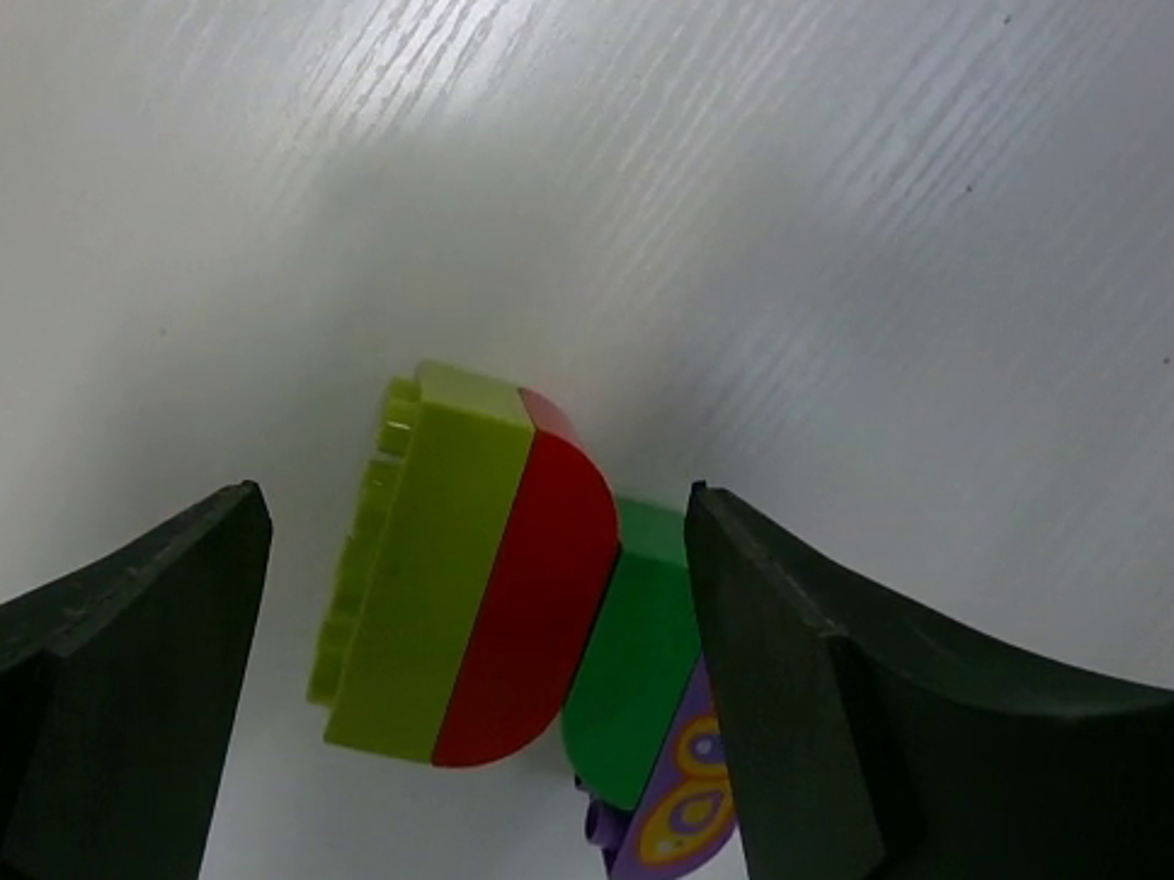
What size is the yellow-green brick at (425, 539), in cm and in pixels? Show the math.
True size ≈ 6.7 cm
Opposite edges: (367, 749), (471, 375)
Apparent size = √((471 - 367)² + (749 - 375)²) = 388 px
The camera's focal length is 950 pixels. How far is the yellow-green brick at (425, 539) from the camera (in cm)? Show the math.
Depth = focal length · true size / apparent size = 950 · 6.7 / 388 = 16.4 cm
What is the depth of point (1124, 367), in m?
0.194
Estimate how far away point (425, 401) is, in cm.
15.1
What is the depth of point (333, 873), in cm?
20.2
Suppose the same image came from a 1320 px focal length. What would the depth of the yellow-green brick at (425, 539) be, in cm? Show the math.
Depth = focal length · true size / apparent size = 1320 · 6.7 / 388 = 22.8 cm
